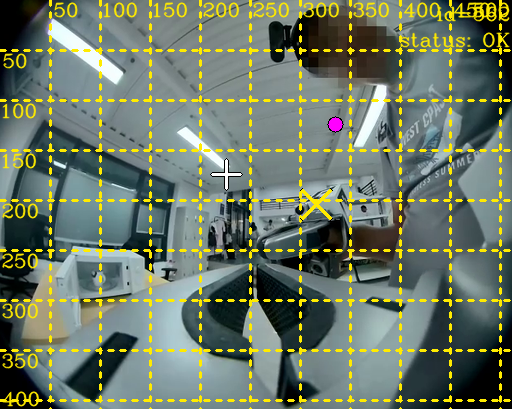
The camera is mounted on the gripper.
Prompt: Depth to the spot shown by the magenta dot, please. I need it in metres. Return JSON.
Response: {"answer_m": 1.73}

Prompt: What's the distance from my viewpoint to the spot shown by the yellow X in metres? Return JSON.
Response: {"answer_m": 0.21}

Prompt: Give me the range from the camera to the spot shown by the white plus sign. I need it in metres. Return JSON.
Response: {"answer_m": 3.65}

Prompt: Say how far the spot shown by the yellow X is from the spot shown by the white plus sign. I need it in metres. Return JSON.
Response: {"answer_m": 3.71}

